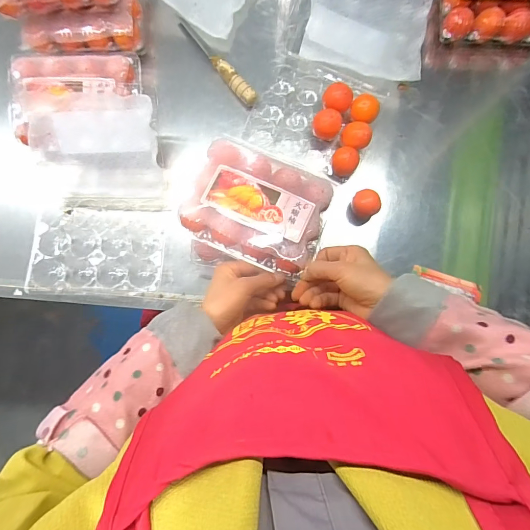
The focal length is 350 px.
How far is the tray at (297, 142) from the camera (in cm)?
55.4
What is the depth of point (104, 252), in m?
0.52
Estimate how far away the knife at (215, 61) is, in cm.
57.8
